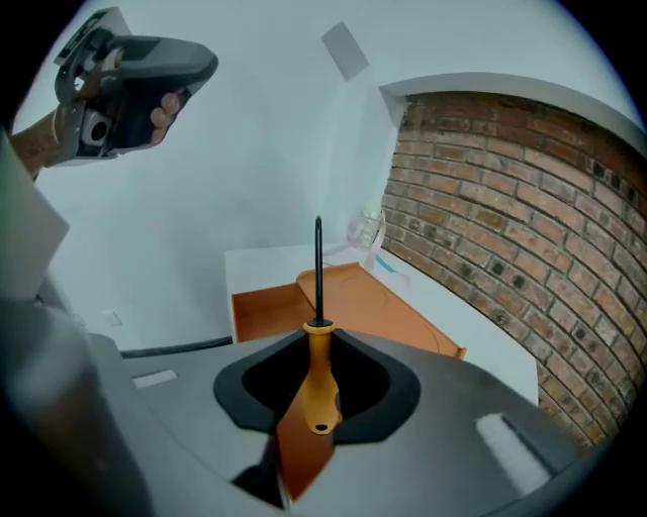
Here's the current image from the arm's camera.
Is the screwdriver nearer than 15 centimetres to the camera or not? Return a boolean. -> True
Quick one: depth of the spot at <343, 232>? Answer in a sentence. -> From the lens, the spot at <343, 232> is about 65.1 centimetres away.
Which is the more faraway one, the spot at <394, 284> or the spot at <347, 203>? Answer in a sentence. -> In this photo, of the spot at <394, 284> and the spot at <347, 203>, the more distant one is the spot at <347, 203>.
